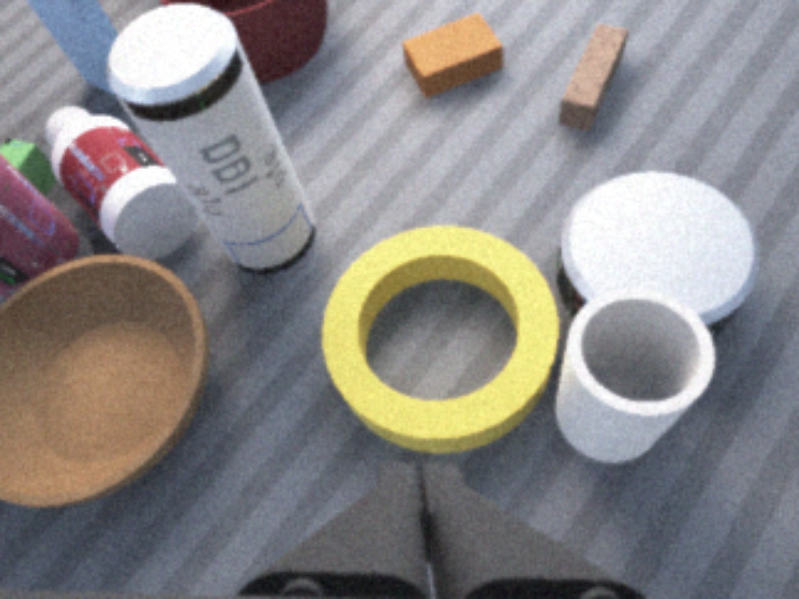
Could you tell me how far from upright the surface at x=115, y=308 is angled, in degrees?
57 degrees

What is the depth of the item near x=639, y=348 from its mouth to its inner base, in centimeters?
6.5 cm

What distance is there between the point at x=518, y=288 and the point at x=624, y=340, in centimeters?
5.5 cm

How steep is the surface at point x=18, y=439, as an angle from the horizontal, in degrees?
35 degrees

